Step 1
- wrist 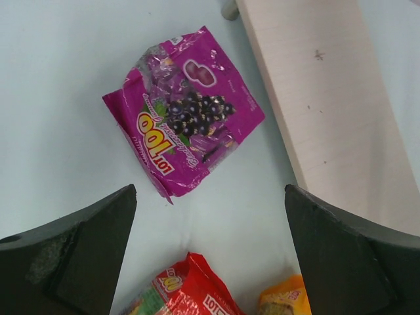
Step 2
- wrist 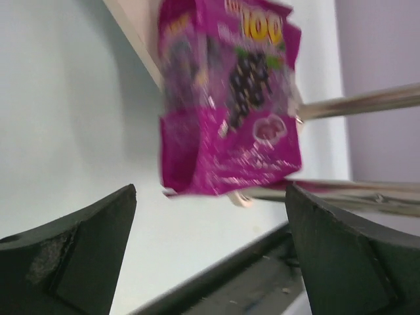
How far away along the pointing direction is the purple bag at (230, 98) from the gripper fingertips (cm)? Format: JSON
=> {"estimate_cm": 8.4}
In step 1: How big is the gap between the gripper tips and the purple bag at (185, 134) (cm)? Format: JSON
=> {"estimate_cm": 13.5}
